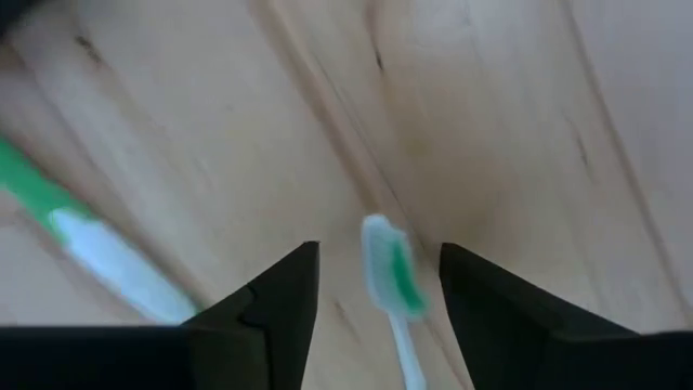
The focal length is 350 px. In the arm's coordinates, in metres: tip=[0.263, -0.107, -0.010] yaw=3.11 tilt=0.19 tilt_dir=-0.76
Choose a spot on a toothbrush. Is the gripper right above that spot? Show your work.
Toothbrush: at (94, 245)
Going straight down, the gripper lands at: (381, 249)
Error right in the image ≈ -0.099 m
Error up in the image ≈ -0.001 m
Image right, in the arm's axes = (cos(yaw), sin(yaw)) = (cos(3.11), sin(3.11)) = (-1.000, 0.032)
Image up, in the arm's axes = (-sin(yaw), cos(yaw)) = (-0.032, -1.000)
Move = error right * image right + error up * image up = -0.099 * (-1.000, 0.032) + (-0.001) * (-0.032, -1.000) = (0.099, -0.002) m
Goal = tip + move = (0.263, -0.107) + (0.099, -0.002) = (0.362, -0.109) m
Distance to move = sqrt(0.099^2 + (-0.002)^2) = 0.099 m
Lined up (within 0.02 m)? 0.099 >= 0.02, so no
